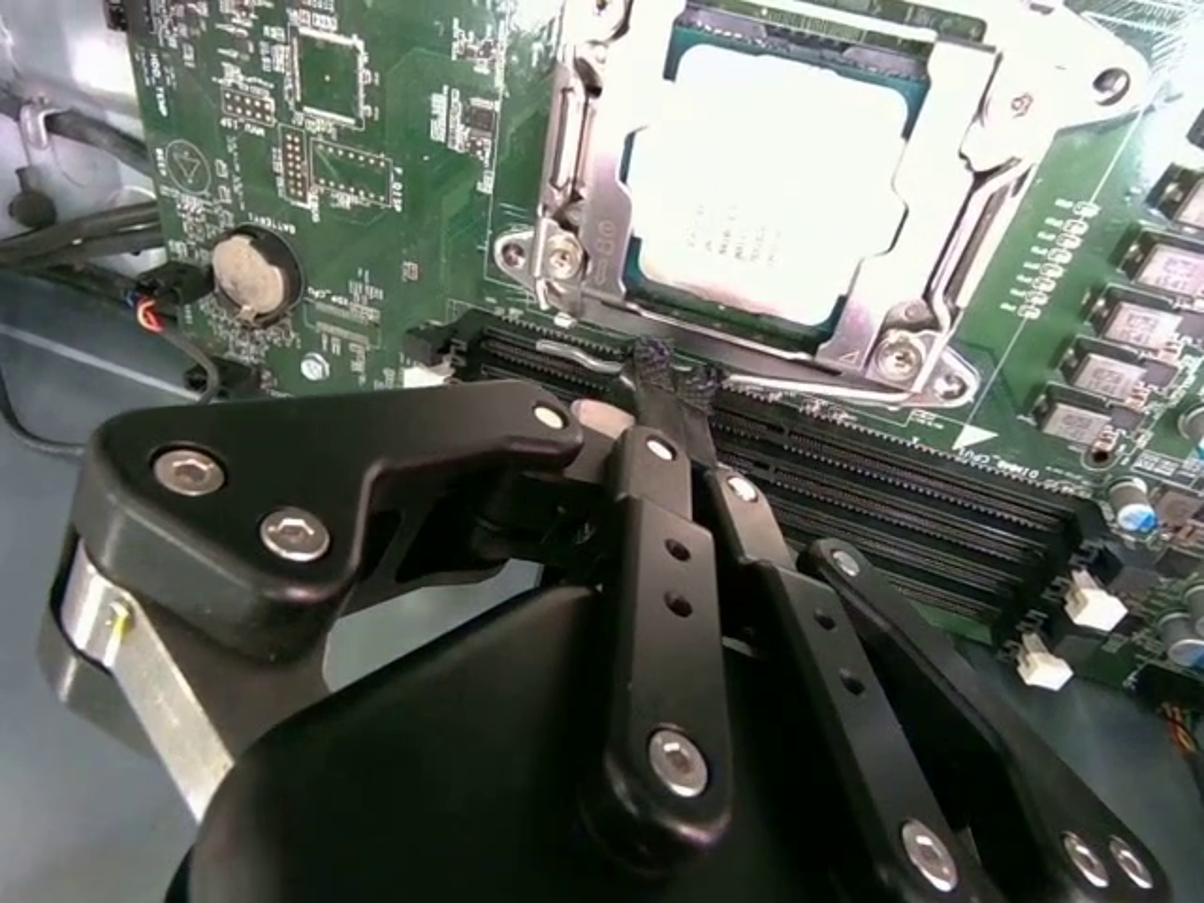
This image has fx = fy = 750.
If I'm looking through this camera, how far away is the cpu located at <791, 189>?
approx. 13.0 cm

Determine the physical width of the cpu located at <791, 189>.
approx. 4.8 cm

